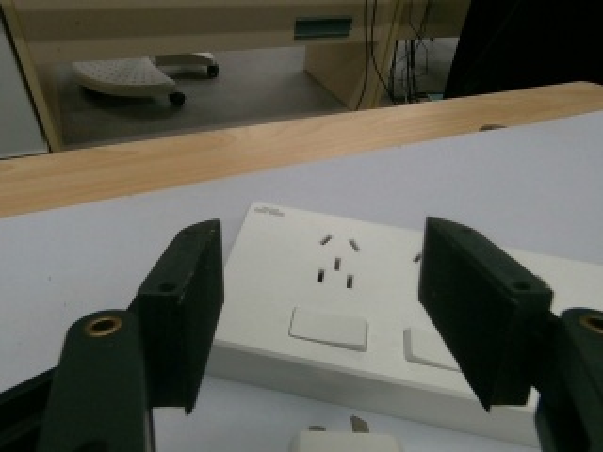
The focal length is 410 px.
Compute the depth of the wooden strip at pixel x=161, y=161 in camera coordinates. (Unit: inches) roughly 12.2 inches
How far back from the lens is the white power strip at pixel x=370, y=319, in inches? roughly 6.5 inches
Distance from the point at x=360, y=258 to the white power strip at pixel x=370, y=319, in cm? roughly 3.3 centimetres
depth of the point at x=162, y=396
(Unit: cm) roughly 7.2 centimetres
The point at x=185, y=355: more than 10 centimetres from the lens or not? nope
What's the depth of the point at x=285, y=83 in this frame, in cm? roughly 195.1 centimetres
